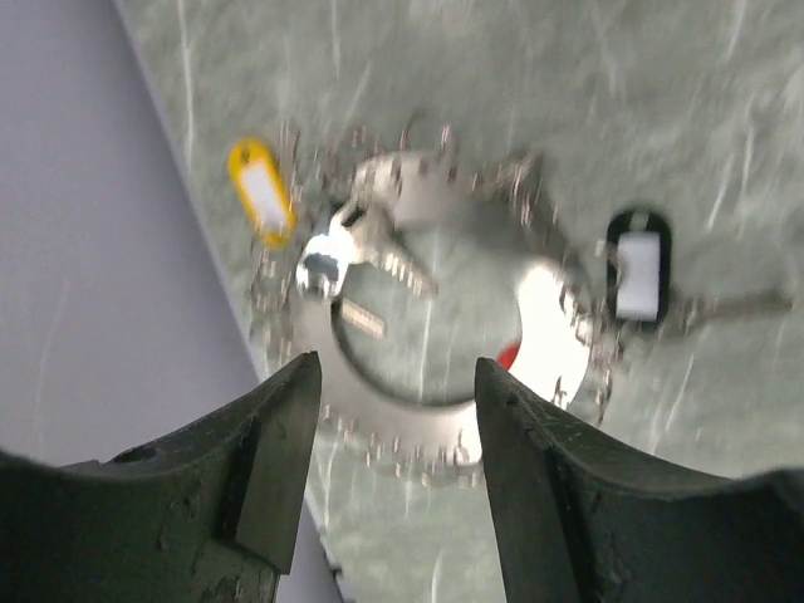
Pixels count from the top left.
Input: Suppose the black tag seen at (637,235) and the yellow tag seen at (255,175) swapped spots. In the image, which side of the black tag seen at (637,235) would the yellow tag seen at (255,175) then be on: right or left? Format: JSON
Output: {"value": "right"}
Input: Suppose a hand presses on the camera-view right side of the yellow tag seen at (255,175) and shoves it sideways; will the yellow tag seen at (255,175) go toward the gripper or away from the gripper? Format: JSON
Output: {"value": "away from the gripper"}
